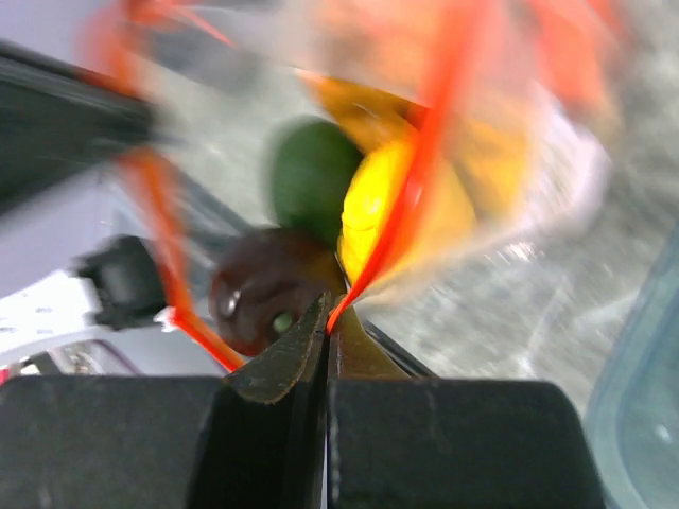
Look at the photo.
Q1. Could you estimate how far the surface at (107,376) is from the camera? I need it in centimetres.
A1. 3.4

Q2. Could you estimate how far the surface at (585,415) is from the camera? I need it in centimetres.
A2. 28.7

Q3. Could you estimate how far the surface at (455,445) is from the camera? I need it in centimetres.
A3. 3.1

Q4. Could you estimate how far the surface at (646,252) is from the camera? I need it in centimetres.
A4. 25.0

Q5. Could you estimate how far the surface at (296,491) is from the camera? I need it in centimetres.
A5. 7.3

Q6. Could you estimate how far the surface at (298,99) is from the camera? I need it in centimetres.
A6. 39.2

